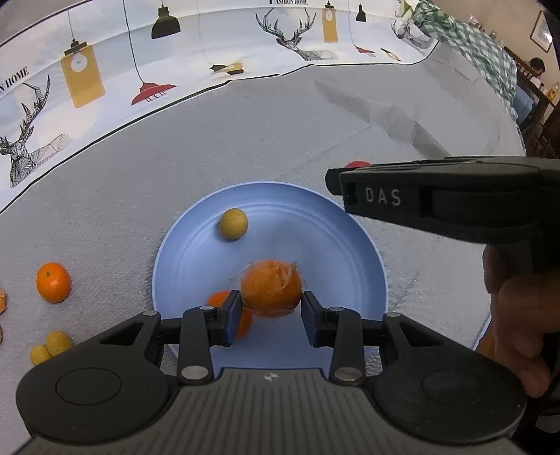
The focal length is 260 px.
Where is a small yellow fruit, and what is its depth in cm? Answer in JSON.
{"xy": [234, 223], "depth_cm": 23.3}
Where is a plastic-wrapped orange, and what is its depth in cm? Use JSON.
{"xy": [271, 285], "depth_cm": 14.0}
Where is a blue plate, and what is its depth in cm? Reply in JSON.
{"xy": [294, 225], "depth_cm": 26.0}
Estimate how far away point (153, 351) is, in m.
0.074
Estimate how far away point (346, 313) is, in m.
0.097
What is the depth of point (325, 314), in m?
0.104
